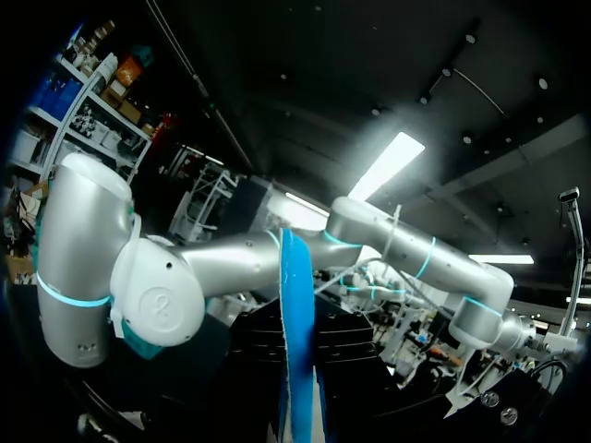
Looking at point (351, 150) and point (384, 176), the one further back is point (351, 150).
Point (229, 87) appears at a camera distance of 2.34 m.
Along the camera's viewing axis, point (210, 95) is 2.41 m out.
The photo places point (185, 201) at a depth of 3.39 m.
